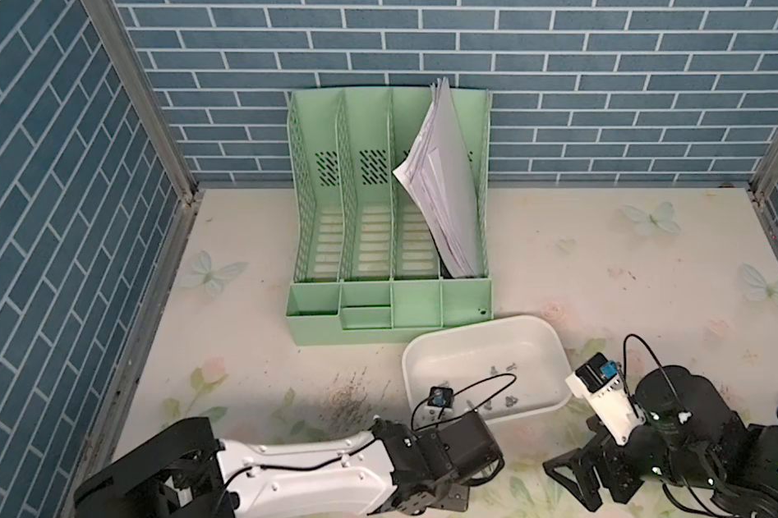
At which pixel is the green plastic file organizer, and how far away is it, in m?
(365, 263), 1.104 m
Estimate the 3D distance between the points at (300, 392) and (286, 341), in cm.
10.3
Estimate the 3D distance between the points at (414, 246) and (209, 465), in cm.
68.8
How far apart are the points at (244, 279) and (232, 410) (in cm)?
24.9
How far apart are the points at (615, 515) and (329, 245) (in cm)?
65.8
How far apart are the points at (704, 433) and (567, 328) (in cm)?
47.7
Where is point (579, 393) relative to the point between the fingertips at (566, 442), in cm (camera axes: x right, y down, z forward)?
0.2, -7.8, -6.9
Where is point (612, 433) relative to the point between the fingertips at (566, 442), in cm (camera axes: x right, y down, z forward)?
3.2, -4.2, -9.2
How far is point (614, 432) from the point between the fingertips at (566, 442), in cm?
10.7
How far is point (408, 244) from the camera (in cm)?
113.1
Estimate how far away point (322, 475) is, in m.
0.52
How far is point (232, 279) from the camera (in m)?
1.08
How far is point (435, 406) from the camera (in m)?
0.79
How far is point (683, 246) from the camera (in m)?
1.15
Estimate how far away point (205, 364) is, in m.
0.98
